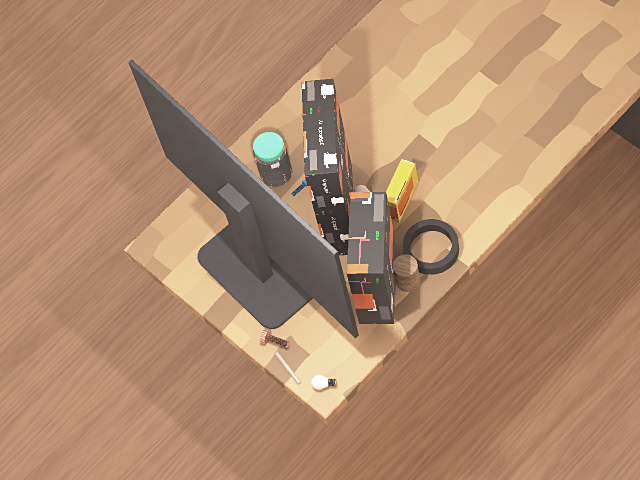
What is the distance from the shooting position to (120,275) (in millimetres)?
3935

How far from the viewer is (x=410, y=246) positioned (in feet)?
10.249

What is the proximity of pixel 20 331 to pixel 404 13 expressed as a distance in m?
1.182

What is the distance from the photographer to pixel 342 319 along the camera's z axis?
9.647 feet

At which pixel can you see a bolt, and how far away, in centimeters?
(271, 338), 305.6 centimeters

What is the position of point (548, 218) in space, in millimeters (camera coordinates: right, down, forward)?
(507, -48, 3869)

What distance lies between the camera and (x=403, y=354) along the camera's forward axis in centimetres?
376.1

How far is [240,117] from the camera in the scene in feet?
13.417

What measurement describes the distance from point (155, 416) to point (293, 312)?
2.587 ft

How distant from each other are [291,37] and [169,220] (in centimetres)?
108.3

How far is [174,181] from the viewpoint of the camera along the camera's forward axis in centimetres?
403.1

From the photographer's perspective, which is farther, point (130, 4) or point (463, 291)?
point (130, 4)

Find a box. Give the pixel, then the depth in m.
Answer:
(401, 189), 3.101 m

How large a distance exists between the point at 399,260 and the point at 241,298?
0.965 ft

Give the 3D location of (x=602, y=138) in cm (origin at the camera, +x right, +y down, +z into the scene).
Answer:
(63.9, -23.0, 394.5)

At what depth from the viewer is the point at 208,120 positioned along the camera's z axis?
409.6 cm

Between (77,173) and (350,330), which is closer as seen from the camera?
(350,330)

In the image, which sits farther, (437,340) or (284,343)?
(437,340)

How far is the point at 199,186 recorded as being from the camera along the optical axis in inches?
122.76
